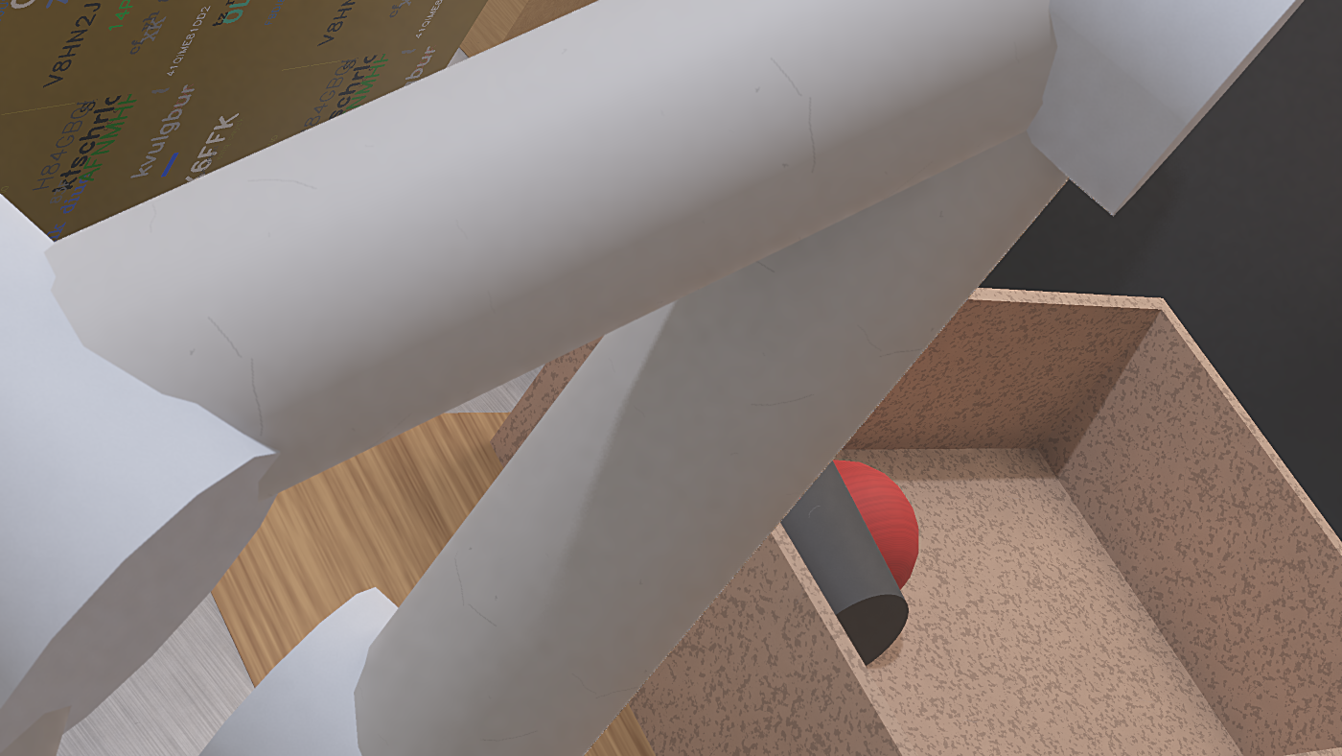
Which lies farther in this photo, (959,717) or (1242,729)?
(1242,729)

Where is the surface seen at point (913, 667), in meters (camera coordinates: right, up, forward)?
(0.120, -0.142, 1.253)

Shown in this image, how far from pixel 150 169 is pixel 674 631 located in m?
0.854

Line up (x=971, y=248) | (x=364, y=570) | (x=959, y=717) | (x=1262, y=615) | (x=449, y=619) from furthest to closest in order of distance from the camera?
1. (x=1262, y=615)
2. (x=959, y=717)
3. (x=364, y=570)
4. (x=449, y=619)
5. (x=971, y=248)

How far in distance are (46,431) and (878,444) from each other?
864 millimetres

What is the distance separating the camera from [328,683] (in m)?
0.797

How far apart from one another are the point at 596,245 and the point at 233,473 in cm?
10.1

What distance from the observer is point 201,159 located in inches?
61.43

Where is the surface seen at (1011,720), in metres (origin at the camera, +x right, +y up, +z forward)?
(0.169, -0.170, 1.265)

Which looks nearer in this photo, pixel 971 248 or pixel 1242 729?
pixel 971 248

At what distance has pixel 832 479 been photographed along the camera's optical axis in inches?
44.57

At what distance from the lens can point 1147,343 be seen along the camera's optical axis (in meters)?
1.403

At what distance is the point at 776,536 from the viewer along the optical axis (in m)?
1.063

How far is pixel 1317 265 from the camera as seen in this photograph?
1.481 metres

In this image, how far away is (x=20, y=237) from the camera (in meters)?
0.573

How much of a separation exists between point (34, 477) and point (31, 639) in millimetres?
34

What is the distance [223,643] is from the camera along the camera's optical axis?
102.6 cm

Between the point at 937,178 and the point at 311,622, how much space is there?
1.571ft

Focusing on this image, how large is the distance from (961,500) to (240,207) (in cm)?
85.2

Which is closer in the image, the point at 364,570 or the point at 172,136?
the point at 364,570

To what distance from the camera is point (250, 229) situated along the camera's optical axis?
57.2cm

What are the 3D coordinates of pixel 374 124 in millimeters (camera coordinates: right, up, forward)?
(-69, 59, 592)

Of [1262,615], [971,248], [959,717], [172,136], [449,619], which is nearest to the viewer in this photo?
[971,248]
